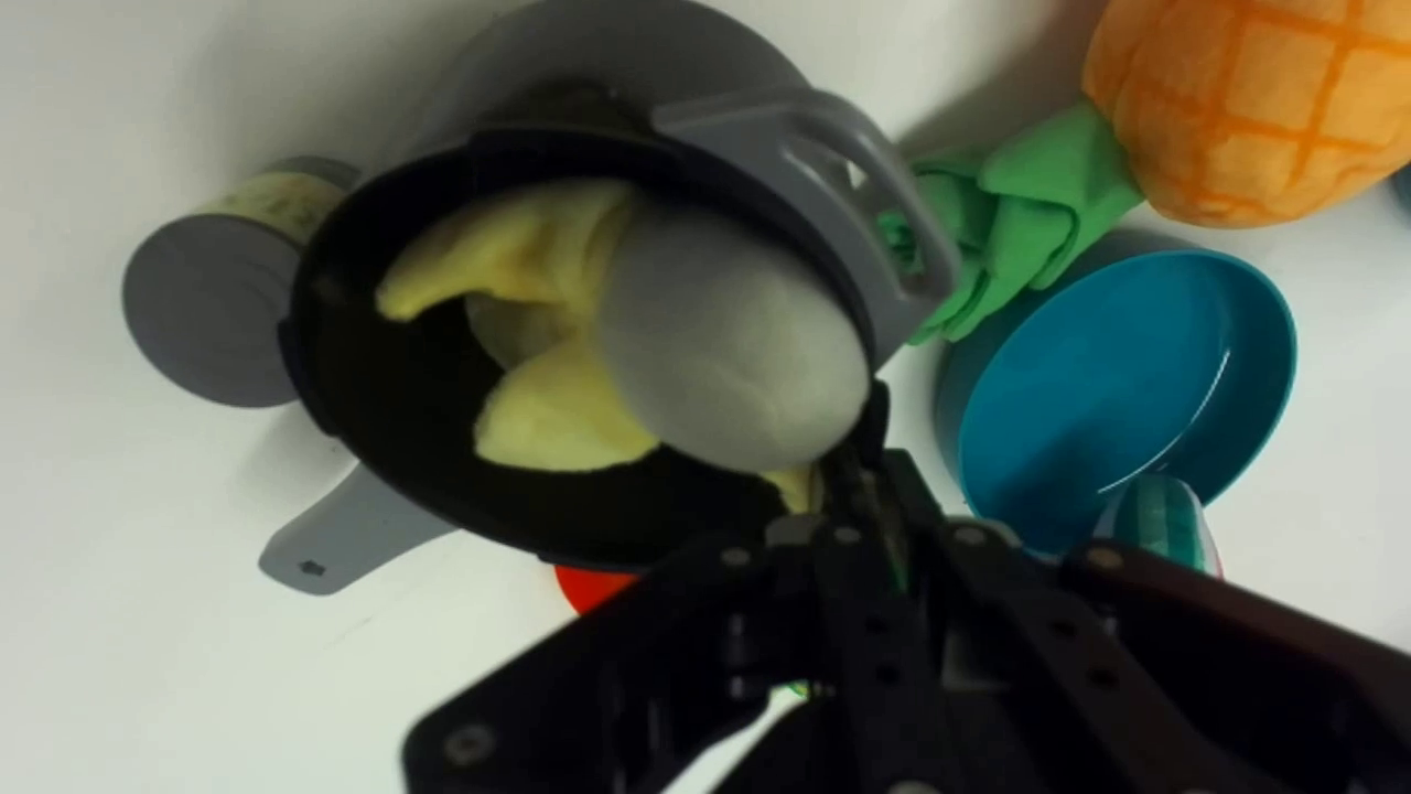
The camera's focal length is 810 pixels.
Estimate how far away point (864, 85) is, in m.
0.227
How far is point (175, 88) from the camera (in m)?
0.202
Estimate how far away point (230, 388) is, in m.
0.177
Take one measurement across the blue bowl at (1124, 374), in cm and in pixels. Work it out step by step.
Physical size: about 11.5 cm
Edge pixels: (945, 452), (1294, 329)
Size in pixels = sqrt((1294 - 945)^2 + (452 - 329)^2) = 370 px
